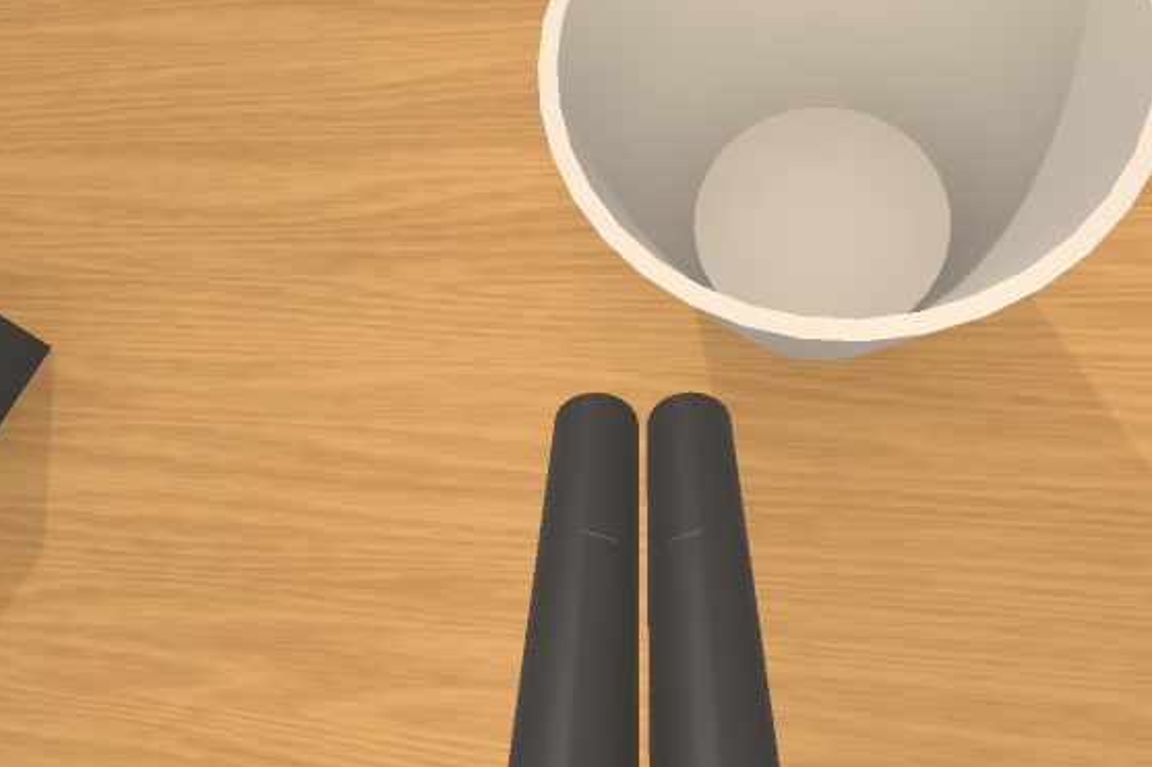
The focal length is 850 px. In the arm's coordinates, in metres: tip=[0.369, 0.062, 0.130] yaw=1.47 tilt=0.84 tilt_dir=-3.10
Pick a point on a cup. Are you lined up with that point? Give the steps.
Cup: pixel (859, 67)
Where the gripper would land if lowered straight down: (712, 496)
Offset right in the image ~ 0.035 m
Offset up in the image ~ 0.091 m
Image right, in the arm's axes = (cos(yaw), sin(yaw)) = (cos(1.47), sin(1.47)) = (0.101, 0.995)
Image up, in the arm's axes = (-sin(yaw), cos(yaw)) = (-0.995, 0.101)
Move = offset right * image right + offset up * image up = 0.035 * (0.101, 0.995) + 0.091 * (-0.995, 0.101) = (-0.087, 0.044) m
New position = tip + move = (0.369, 0.062) + (-0.087, 0.044) = (0.282, 0.106) m
Distance to move = sqrt((-0.087)**2 + 0.044**2) = 0.097 m
Lined up (within 0.02 m)? 0.097 >= 0.02, so no
